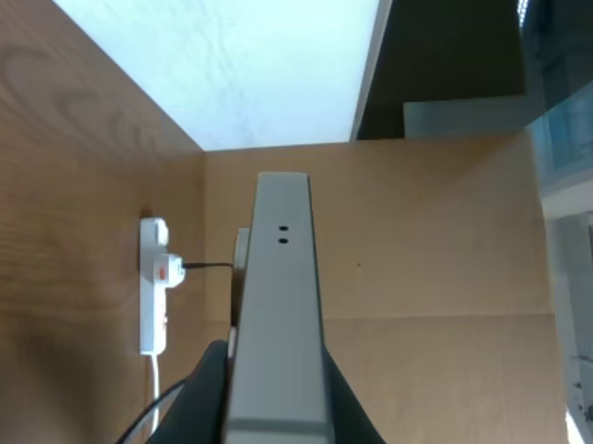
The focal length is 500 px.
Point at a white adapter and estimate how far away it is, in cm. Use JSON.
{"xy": [160, 265], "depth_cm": 73.6}
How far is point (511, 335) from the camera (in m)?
1.050
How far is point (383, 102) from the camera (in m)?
1.184
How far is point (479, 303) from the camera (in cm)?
107.1
